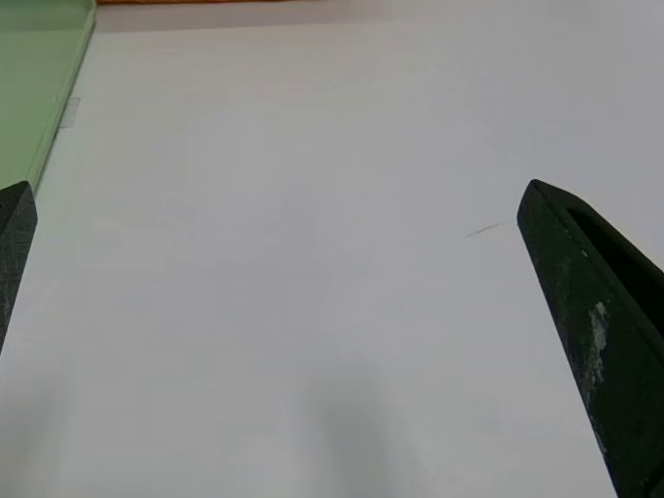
Query: At what distance from the camera does point (x=247, y=69) appear (cm)? Number only.
Result: 37.5
Query: Tell me how far into the scene point (x=594, y=468) sits, measured from the camera. I need it in cm. Number only.
Result: 21.0
Query: What depth would a depth sensor at the camera report for point (x=204, y=232) (cm)? Number only.
Result: 27.0
Query: For point (x=498, y=259) and point (x=356, y=88), which is farther from the camera?
Result: point (x=356, y=88)
Query: I'd like the distance from the camera to point (x=379, y=401). I need it in cm. Number only.
Result: 21.9
Query: What depth would a depth sensor at the camera report for point (x=351, y=331) (cm)? Number only.
Result: 24.0
